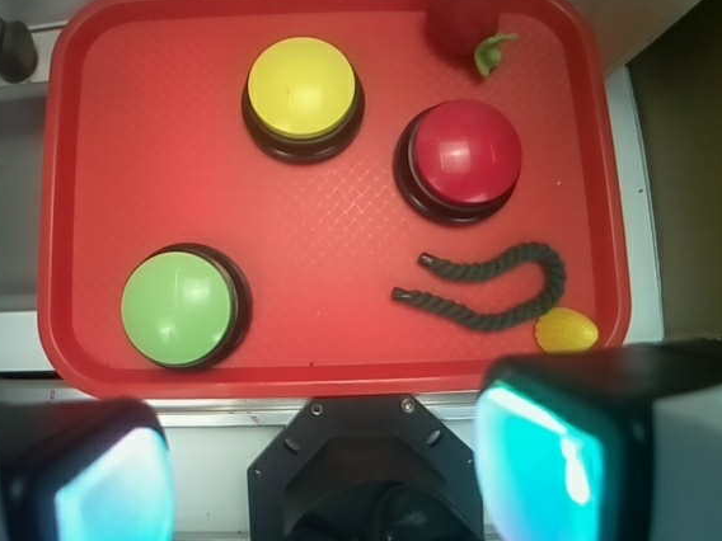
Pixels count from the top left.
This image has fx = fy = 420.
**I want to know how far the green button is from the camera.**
23.2 centimeters

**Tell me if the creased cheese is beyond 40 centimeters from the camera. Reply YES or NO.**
Creased cheese not visible

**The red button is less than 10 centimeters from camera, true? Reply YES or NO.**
NO

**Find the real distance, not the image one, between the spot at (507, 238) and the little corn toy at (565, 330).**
7.2 centimeters

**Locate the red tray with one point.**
(324, 234)

